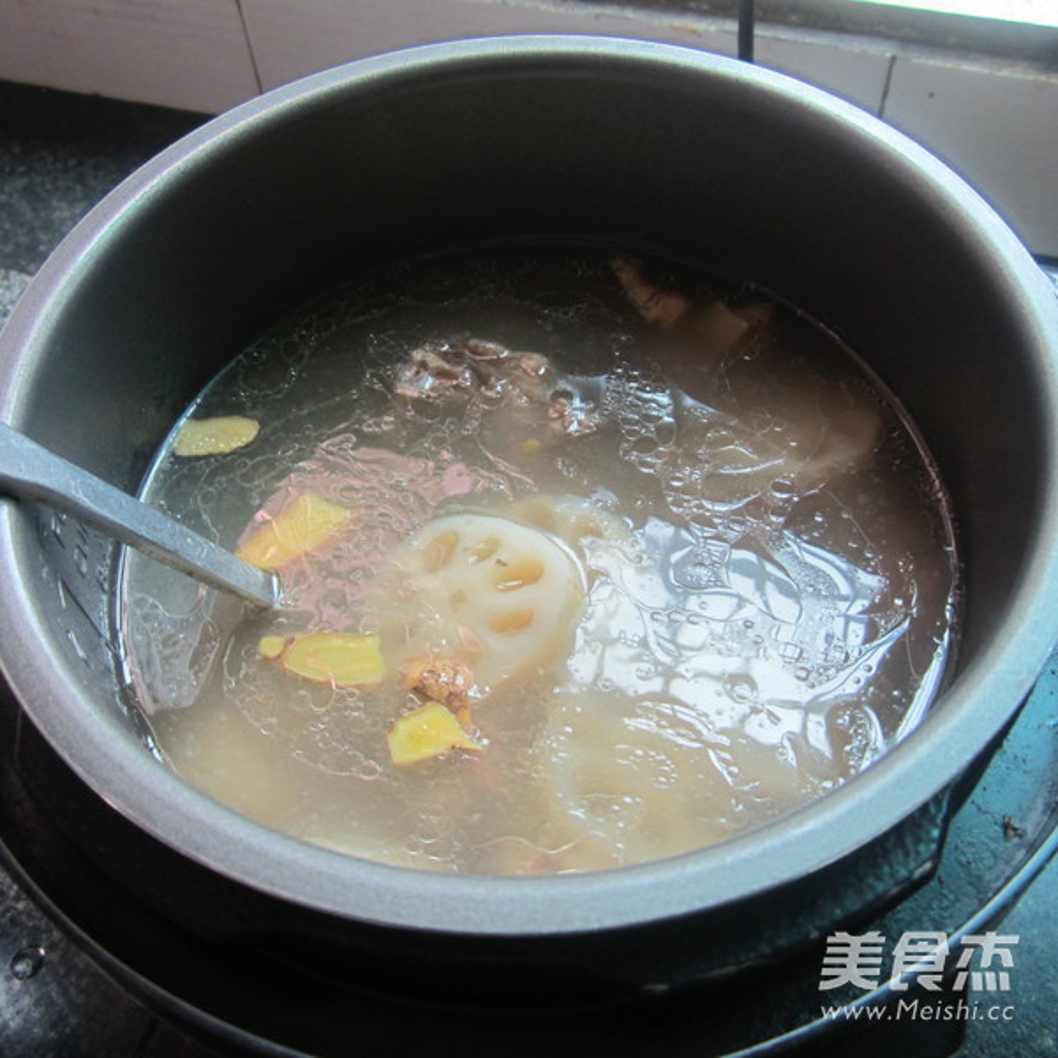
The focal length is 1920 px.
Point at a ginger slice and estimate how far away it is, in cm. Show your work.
Position in the image: (328, 656)
Edges: (258, 648), (385, 665)
Apparent span = sqrt((385 - 258)^2 + (665 - 648)^2) = 128 px
True span: about 3.2 cm
Depth = focal length * true span / apparent span = 1920 * 3.2 / 128 = 48.0 cm
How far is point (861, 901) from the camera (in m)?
0.405
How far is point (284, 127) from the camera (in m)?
0.506
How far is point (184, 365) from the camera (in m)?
0.532
